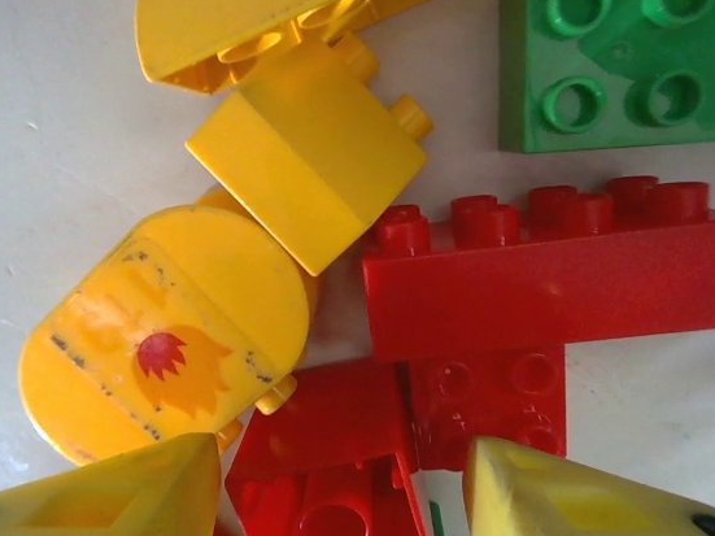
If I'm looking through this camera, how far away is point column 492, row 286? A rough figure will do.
0.09 meters
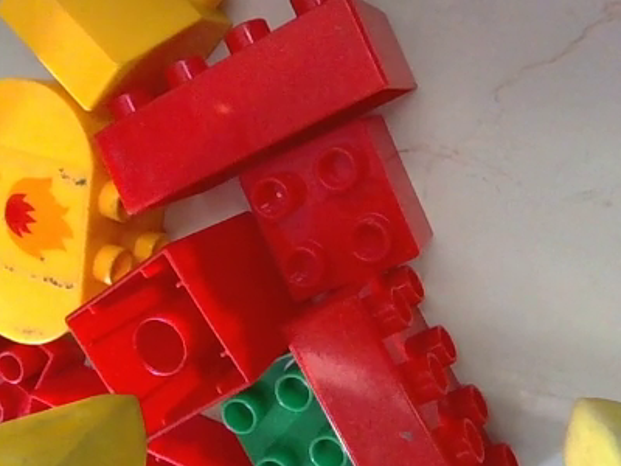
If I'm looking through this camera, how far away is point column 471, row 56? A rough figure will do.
0.13 meters
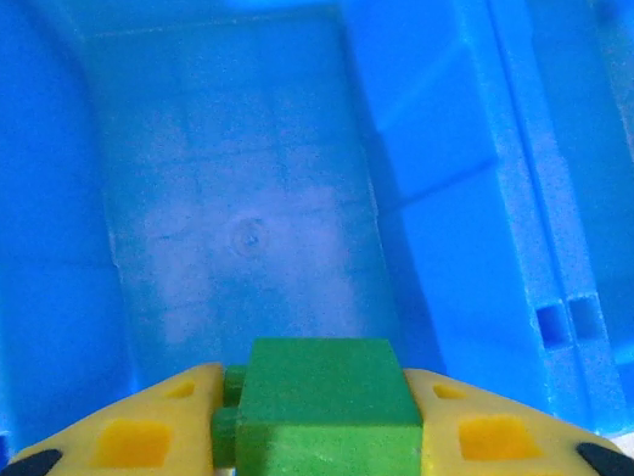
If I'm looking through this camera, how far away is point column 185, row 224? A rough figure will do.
0.22 meters
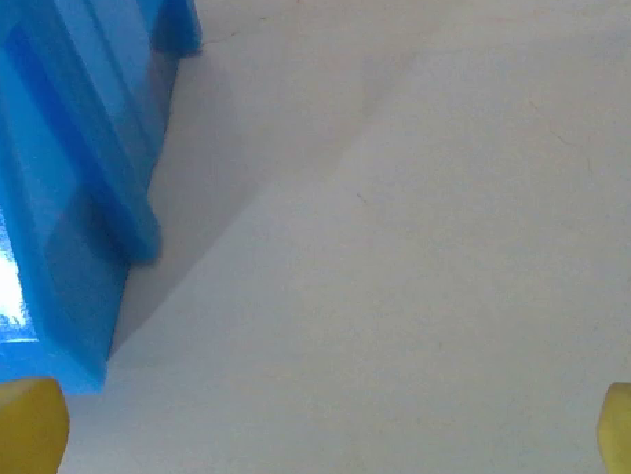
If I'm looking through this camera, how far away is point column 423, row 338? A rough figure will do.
0.17 meters
